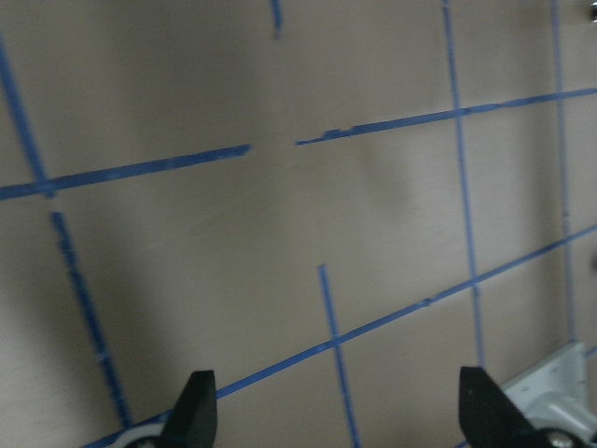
Looking through the camera, the spot at pixel (423, 250) is about 0.574 m away.
The vector from the spot at pixel (551, 378) to the spot at pixel (230, 373) has a length of 0.596 m.
The camera sees the spot at pixel (230, 373) at a depth of 0.456 m.
The camera is separated from the spot at pixel (155, 280) by 0.405 m.
